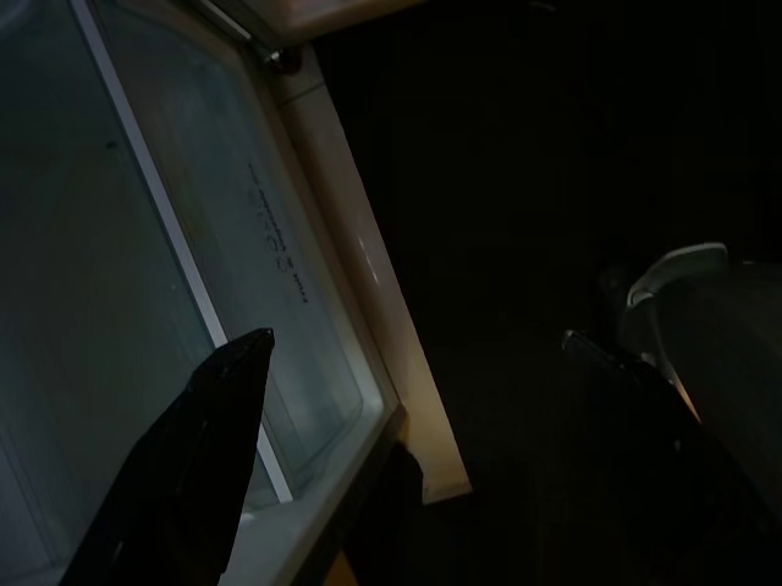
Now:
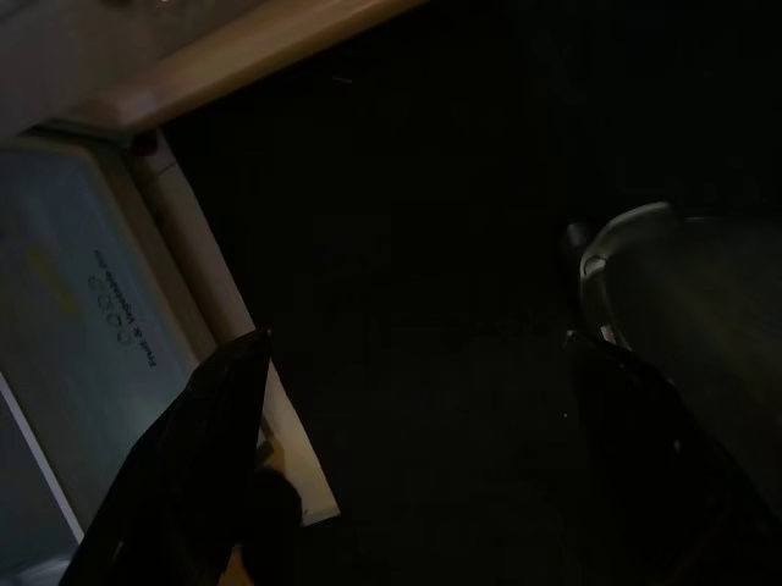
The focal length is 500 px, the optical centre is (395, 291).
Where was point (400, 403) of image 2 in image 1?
[550, 370]
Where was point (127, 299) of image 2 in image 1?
[282, 223]
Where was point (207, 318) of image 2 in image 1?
[344, 260]
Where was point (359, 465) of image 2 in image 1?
[496, 436]
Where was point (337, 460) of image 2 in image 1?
[471, 430]
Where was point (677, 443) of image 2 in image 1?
on the gripper
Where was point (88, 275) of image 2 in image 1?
[245, 189]
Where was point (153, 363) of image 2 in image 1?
[306, 298]
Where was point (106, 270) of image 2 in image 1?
[261, 188]
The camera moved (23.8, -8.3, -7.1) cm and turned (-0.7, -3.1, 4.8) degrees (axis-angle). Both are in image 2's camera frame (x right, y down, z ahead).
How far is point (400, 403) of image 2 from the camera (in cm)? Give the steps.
Same point in image 1: (550, 370)
Lens distortion: small
Corrected for the turn = (550, 370) rotated by (0.7, 3.1, -4.8) degrees = (586, 351)
Parallax in x = 586 − 400 = 186 px
Pixels from centre = 586 − 395 = 191 px
Depth = (focal length × move right − pixels from centre × move ahead) / parallax = (500 × 23.8 − 191 × (-7.1)) / 186 = (11900 − (-1356.1)) / 186 = 13256.1 / 186 = 71.3 cm
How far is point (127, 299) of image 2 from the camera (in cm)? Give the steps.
Same point in image 1: (282, 223)
Lens distortion: small
Corrected for the turn = (282, 223) rotated by (0.7, 3.1, -4.8) degrees = (304, 226)
Parallax in x = 304 − 127 = 177 px
Pixels from centre = 304 − 395 = -91 px
Depth = (focal length × move right − pixels from centre × move ahead) / parallax = (500 × 23.8 − (-91) × (-7.1)) / 177 = (11900 − 646.1) / 177 = 11253.9 / 177 = 63.6 cm
